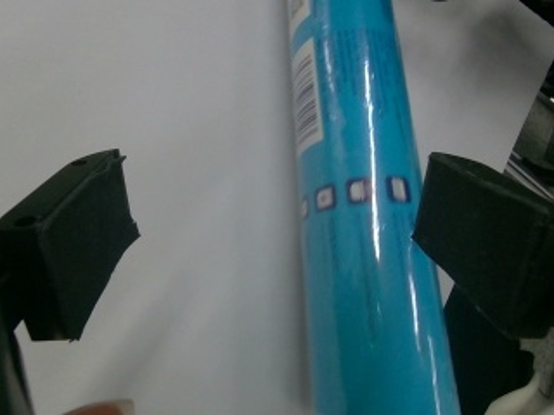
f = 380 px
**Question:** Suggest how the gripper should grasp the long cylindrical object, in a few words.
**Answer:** Close the jaws gently across its sides.

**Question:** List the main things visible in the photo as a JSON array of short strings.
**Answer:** ["blue cylindrical package", "white surface", "black gripper jaws", "barcode label", "fingertip"]

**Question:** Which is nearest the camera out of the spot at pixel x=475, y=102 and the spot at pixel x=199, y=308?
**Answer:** the spot at pixel x=199, y=308

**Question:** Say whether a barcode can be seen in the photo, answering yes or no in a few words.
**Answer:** Yes, a barcode is visible.

